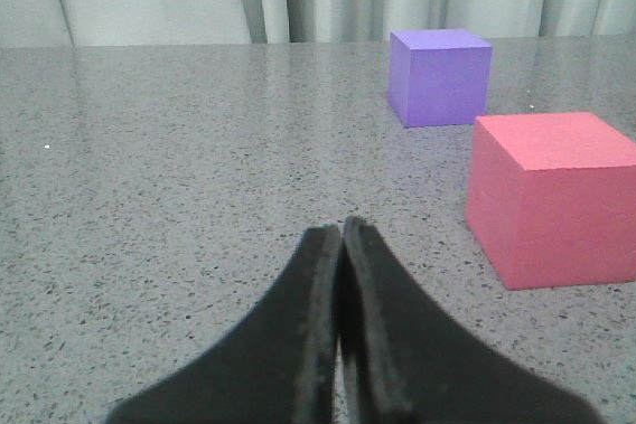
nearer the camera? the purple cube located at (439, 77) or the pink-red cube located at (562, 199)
the pink-red cube
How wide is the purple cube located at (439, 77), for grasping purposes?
around 79 millimetres
